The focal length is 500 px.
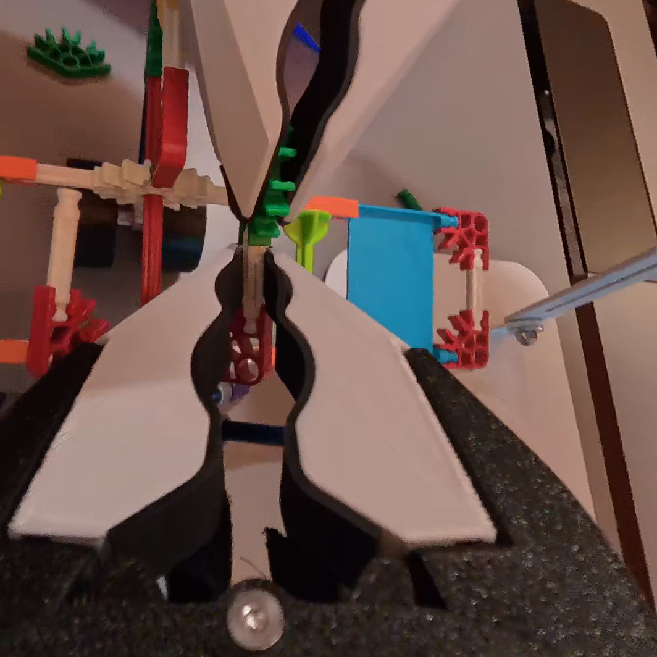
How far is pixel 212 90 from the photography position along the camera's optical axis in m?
0.100

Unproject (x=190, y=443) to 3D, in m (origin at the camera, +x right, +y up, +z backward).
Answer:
(-0.022, -0.017, -0.074)

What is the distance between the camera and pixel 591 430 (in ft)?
1.133

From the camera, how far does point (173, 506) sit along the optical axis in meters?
0.067

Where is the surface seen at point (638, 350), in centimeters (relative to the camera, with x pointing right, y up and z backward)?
(21.1, -1.2, -38.8)

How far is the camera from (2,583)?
0.055 metres

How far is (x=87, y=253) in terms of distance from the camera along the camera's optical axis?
182mm

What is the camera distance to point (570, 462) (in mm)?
323

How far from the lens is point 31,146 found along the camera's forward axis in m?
0.202

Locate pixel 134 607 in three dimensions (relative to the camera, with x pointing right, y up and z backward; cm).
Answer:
(-2.1, -2.9, -5.1)

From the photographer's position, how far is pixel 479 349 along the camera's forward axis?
206 millimetres

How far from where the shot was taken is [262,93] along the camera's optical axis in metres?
0.100
